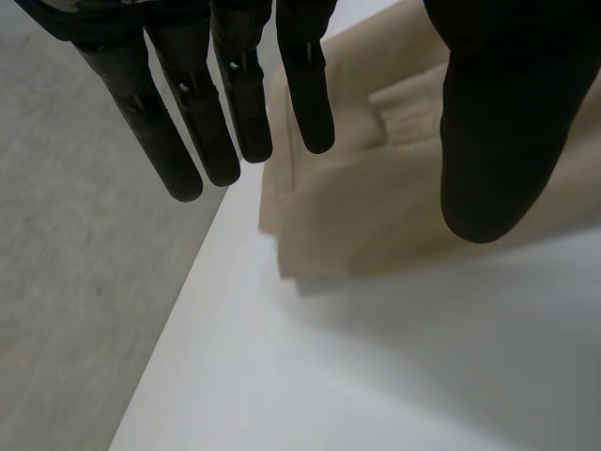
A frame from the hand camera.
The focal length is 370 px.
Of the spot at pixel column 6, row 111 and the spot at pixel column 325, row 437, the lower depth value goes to the spot at pixel column 325, row 437.
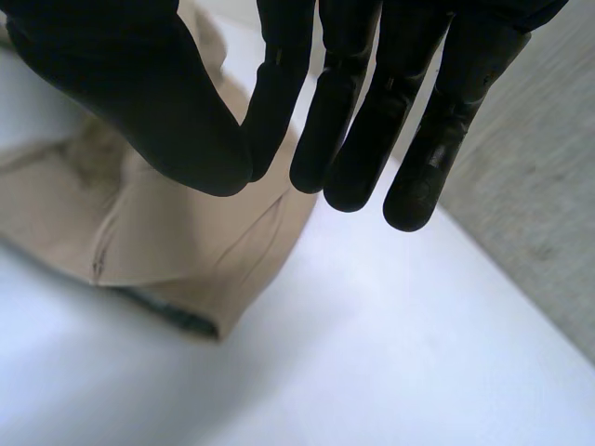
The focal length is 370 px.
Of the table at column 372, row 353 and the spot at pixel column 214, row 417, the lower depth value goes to the spot at pixel column 214, row 417.
